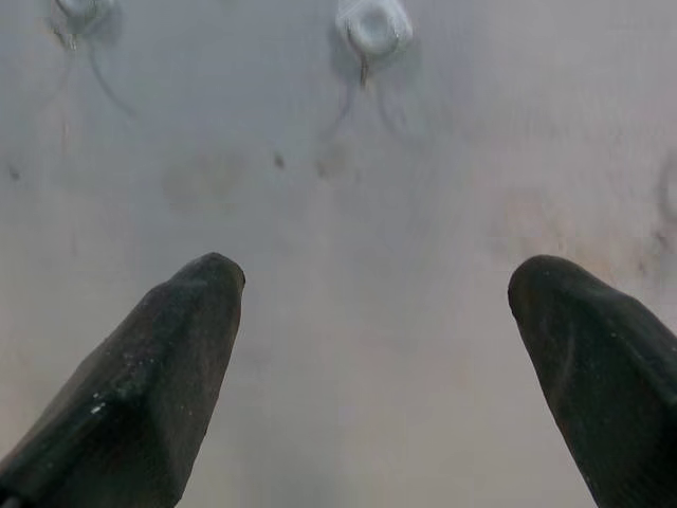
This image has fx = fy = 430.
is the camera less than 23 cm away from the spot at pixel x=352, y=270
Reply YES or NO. NO
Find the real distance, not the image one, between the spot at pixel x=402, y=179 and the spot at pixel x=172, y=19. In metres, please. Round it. 0.21 m
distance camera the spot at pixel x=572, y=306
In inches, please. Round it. 3 in
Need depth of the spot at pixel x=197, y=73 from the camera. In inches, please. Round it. 13 in
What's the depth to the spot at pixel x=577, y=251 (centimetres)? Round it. 33 cm
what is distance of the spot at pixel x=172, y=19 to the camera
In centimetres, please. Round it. 32 cm
